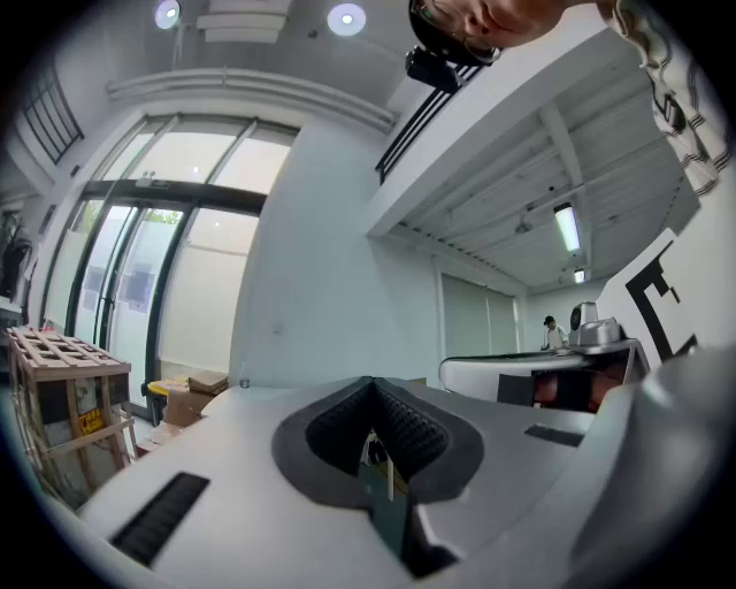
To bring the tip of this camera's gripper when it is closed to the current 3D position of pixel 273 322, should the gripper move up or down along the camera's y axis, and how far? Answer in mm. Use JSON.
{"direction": "down", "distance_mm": 208}

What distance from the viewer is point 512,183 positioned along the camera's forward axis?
4.378 ft

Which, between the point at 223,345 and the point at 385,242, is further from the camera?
the point at 385,242

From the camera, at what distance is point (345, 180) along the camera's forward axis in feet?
6.704

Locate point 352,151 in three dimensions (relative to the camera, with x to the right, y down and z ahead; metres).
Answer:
(-0.272, -2.171, 2.233)

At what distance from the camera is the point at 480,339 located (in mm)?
2951

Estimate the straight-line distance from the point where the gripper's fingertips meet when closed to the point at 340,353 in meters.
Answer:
1.589

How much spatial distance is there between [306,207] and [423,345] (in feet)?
6.976

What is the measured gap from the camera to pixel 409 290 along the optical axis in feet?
7.017

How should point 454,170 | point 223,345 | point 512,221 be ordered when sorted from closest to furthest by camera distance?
point 454,170 < point 223,345 < point 512,221

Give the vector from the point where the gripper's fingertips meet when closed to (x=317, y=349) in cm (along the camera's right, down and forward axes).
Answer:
(-48.0, 46.2, 138.4)

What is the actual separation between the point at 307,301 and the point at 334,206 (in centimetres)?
115.3

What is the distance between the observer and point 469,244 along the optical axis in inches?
98.76

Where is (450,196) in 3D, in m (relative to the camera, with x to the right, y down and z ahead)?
(0.870, -1.048, 1.653)

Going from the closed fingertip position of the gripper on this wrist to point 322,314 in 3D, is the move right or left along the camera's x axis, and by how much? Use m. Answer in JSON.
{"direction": "left", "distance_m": 0.453}

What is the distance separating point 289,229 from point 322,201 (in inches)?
21.24

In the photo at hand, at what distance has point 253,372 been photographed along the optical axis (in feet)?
3.944

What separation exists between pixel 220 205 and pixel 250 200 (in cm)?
37.0

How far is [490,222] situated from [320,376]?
8.882ft

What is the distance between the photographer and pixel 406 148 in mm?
1909

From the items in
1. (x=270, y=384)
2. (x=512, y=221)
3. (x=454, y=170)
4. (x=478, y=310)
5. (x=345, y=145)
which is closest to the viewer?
(x=454, y=170)

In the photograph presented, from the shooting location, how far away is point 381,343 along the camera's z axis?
1801mm

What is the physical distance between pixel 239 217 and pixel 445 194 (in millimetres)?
2344

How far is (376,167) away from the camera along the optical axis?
2.352 m

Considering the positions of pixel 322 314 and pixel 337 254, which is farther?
pixel 337 254

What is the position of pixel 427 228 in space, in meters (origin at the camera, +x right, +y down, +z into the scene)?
(0.775, -0.871, 2.220)
